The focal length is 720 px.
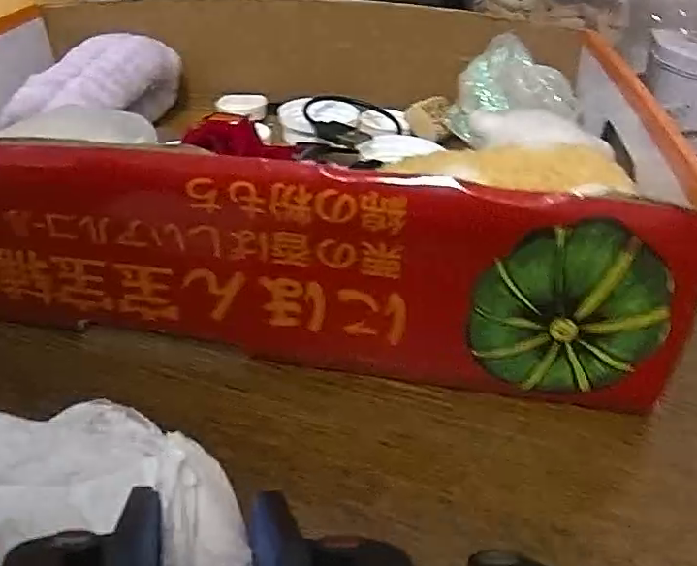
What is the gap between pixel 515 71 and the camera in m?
0.331

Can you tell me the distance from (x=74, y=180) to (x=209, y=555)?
113mm

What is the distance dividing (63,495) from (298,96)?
0.300 metres

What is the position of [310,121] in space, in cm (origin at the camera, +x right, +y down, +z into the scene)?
(-1.7, -7.9, 34.8)

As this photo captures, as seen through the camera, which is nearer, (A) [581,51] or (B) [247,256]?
(B) [247,256]

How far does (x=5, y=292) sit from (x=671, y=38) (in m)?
0.415

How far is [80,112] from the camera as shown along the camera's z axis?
0.962 ft

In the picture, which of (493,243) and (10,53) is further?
(10,53)

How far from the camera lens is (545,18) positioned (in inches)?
16.28

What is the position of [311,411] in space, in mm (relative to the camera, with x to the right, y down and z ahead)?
(-10, 36, 202)

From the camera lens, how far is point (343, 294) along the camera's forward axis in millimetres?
197

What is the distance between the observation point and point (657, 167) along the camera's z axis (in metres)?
0.222

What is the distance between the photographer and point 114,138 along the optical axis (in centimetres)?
27.6

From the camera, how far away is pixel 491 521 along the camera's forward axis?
0.173 meters

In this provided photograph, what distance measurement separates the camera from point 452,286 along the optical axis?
0.190m

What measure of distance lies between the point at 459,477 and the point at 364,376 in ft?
0.149

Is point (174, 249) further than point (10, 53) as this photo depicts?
No

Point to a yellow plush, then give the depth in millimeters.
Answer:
[516, 169], 215 millimeters

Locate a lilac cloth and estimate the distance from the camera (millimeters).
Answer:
(99, 77), 329 millimeters

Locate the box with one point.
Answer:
(254, 261)
